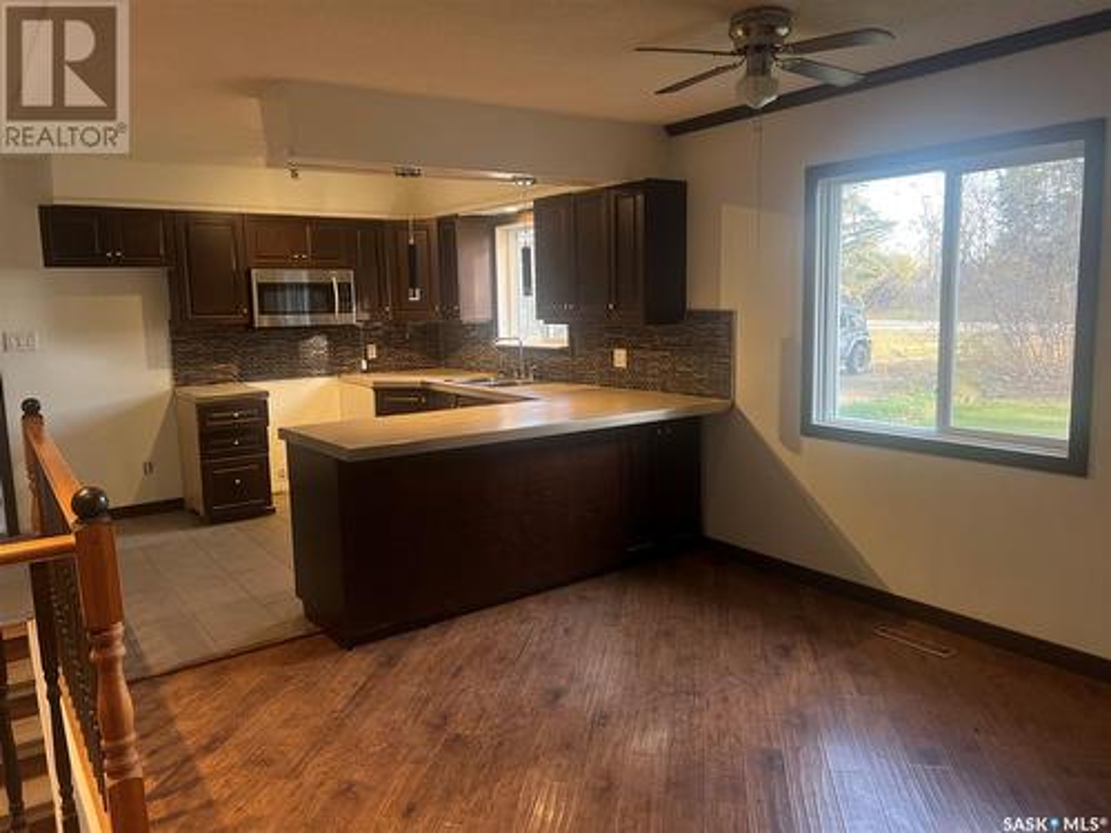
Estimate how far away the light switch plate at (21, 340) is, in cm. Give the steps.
Edges: (0, 341), (38, 341)
True span ≈ 24.6 cm
Span in the image = 38 - 0 = 38 px
Focal length ≈ 830 px
Distance from the camera = focal length * true span / span in the image = 830 * 24.6 / 38 = 537.3 cm
